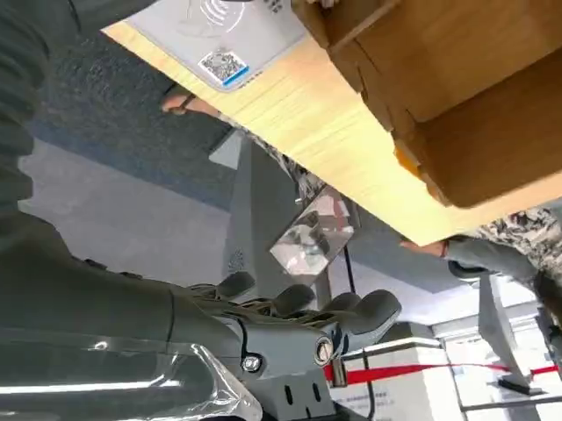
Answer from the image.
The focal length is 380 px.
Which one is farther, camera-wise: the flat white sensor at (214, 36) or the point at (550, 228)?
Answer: point at (550, 228)
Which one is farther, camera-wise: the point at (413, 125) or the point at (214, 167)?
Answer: point at (214, 167)
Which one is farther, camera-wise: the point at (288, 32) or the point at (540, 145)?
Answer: point at (288, 32)
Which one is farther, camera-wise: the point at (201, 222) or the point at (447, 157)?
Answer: point at (201, 222)
